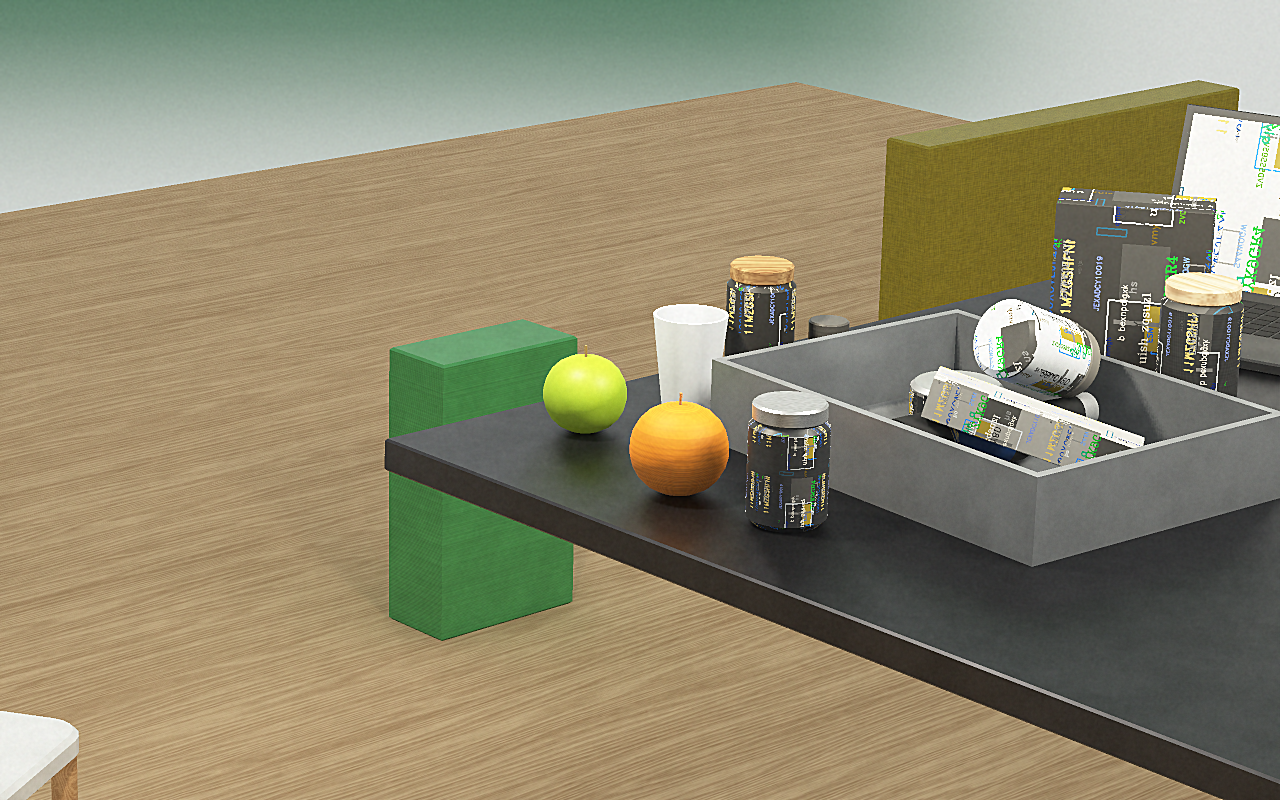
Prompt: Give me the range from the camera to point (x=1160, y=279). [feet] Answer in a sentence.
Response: Its depth is about 9.5 feet.

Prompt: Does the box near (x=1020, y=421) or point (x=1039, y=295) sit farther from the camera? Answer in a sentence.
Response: Point (x=1039, y=295) is more distant.

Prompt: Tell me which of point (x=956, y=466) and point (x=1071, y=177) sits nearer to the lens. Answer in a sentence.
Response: Point (x=956, y=466) is nearer the lens.

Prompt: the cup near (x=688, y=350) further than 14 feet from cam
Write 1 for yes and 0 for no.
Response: 0

